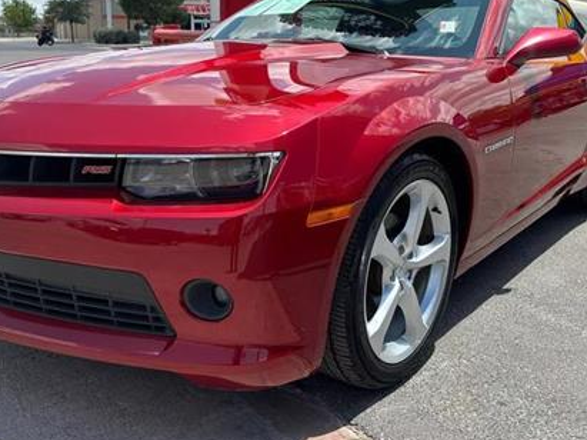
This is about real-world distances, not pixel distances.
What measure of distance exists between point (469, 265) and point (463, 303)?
0.36 metres

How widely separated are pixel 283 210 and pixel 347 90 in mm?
501

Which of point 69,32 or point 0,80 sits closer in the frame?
point 0,80

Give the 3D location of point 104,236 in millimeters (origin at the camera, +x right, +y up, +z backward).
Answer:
(-499, -43, -1748)

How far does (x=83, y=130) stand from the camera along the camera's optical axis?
72.4 inches

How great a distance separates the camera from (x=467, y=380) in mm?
2385

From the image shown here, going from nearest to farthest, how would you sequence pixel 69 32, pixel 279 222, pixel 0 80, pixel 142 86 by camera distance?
pixel 279 222, pixel 142 86, pixel 0 80, pixel 69 32

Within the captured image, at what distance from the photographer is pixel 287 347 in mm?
1853

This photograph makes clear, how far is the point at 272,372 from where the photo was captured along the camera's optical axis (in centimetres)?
185

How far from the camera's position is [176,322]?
5.93 ft

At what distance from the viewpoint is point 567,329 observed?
2.79 meters

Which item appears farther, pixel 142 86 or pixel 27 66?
pixel 27 66

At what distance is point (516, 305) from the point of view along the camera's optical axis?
9.89 ft

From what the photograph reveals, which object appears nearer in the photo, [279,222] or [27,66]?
[279,222]

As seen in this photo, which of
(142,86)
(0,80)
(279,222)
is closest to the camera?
(279,222)

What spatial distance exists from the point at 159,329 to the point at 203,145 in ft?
1.75

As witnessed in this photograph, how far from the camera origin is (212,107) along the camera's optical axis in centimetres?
185

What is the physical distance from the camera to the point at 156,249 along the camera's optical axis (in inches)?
68.1

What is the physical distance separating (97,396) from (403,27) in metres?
2.00

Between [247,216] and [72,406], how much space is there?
976 millimetres

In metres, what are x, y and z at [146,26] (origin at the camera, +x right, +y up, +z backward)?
(-12.04, 15.83, -53.08)

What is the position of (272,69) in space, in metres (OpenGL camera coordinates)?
(-0.08, 0.53, -2.33)

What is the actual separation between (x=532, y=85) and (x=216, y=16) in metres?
6.75
